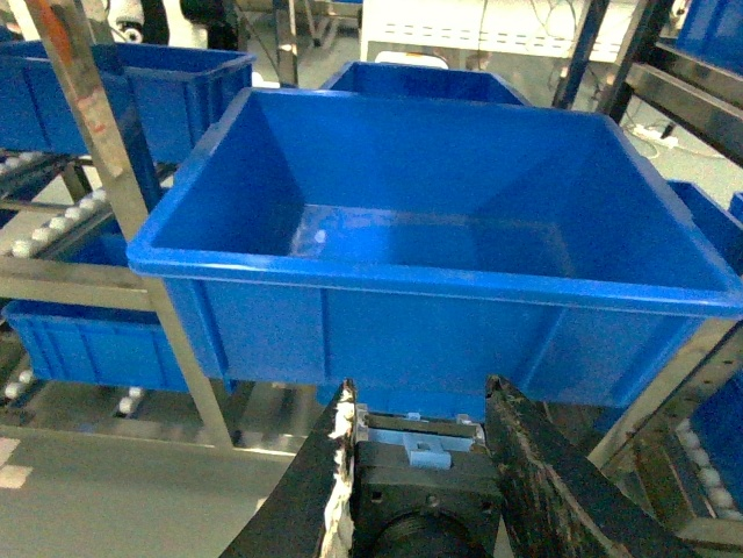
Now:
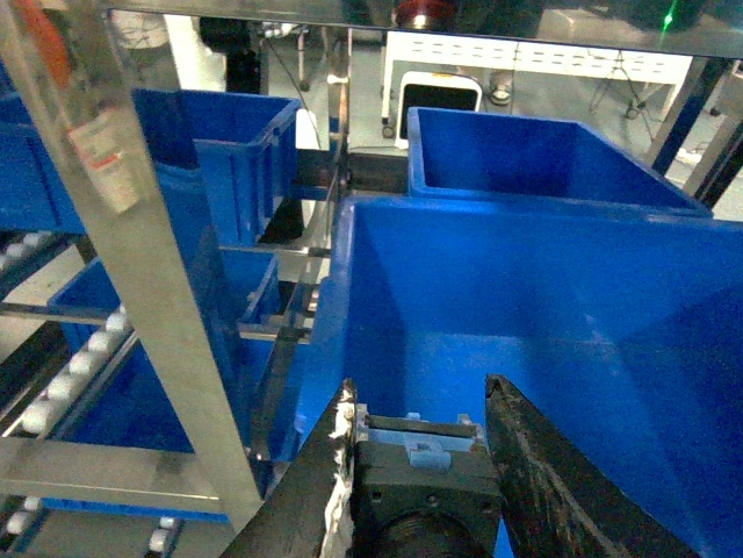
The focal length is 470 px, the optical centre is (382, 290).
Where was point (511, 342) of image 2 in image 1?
[385, 212]
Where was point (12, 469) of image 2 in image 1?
[5, 271]
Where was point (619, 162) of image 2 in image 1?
[506, 95]
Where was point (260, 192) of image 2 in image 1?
[211, 118]
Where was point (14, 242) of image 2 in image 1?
[12, 156]
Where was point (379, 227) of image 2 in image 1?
[273, 111]
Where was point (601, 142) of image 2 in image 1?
[502, 86]
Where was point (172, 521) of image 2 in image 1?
[140, 393]
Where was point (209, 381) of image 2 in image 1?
[120, 150]
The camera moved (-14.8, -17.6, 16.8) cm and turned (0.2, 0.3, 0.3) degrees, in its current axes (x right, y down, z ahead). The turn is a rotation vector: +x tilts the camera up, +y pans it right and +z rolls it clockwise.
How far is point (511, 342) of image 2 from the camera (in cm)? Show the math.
Same point in image 1: (385, 212)
Lens distortion: small
Corrected for the turn = (385, 212) rotated by (-0.2, -0.3, -0.3) degrees = (382, 214)
Shift in x = 382 − 511 = -129 px
Pixels from centre = 382 − 382 = 0 px
Depth = (focal length × move right − pixels from centre × move ahead) ÷ shift = (470 × (-14.8) − 0 × 16.8) ÷ (-129) = (-6956 − 0) ÷ (-129) = -6956 ÷ (-129) = 53.9 cm
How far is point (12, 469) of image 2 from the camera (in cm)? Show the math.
Same point in image 1: (5, 271)
Lens distortion: small
Corrected for the turn = (5, 271) rotated by (-0.2, -0.3, -0.3) degrees = (1, 275)
Shift in y = 275 − 469 = -194 px
Pixels from centre = 275 − 290 = -15 px
Depth = (focal length × move down − pixels from centre × move ahead) ÷ shift = (470 × (-17.6) − (-15) × 16.8) ÷ (-194) = (-8272 − (-252)) ÷ (-194) = -8020 ÷ (-194) = 41.3 cm
